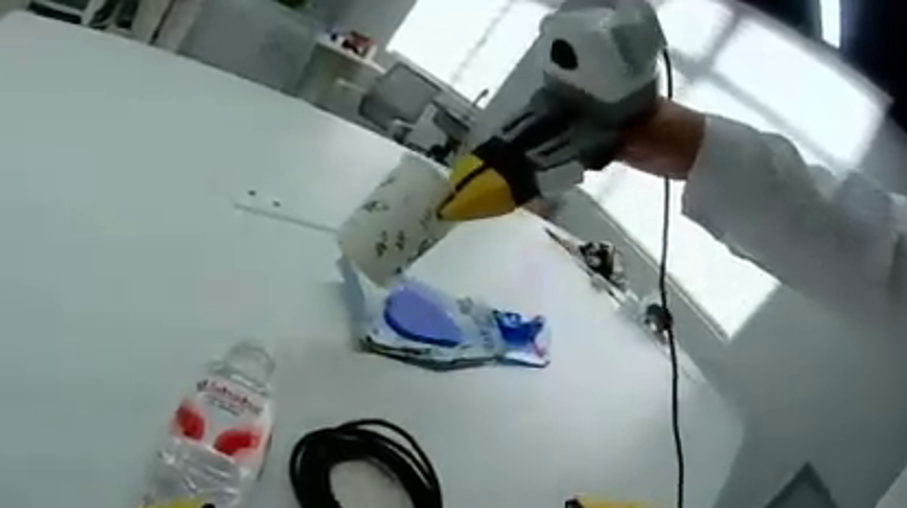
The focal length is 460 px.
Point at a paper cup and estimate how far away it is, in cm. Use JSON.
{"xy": [393, 226], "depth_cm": 30.4}
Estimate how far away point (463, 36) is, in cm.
358.4
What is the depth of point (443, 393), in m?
0.446
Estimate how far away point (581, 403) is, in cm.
61.9
